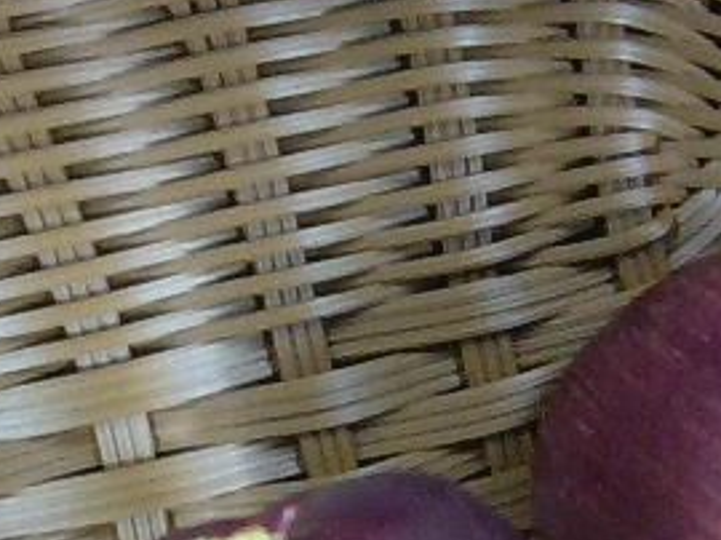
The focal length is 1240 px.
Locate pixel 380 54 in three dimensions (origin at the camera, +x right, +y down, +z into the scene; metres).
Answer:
(0.003, -0.033, 0.199)

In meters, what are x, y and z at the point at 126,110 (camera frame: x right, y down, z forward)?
(-0.036, -0.024, 0.191)

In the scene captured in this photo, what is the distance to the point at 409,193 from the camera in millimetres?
202

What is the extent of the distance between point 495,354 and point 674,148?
0.045m

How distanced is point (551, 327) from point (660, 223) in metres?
0.025

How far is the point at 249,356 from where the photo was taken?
200 millimetres

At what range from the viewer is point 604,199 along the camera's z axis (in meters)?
0.210

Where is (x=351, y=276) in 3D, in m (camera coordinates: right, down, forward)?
(-0.002, 0.001, 0.204)

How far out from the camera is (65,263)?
0.191 metres

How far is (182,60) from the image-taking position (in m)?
0.192

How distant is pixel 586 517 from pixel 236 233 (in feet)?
0.228

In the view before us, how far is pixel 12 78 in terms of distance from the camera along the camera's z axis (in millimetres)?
185

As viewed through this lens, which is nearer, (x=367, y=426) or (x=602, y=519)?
(x=602, y=519)

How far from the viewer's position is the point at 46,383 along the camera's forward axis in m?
0.191

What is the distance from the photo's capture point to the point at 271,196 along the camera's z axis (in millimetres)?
197

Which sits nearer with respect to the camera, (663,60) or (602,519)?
(602,519)

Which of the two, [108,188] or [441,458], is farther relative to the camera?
[441,458]

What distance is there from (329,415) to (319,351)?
0.42 inches

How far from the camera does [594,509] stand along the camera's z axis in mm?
178
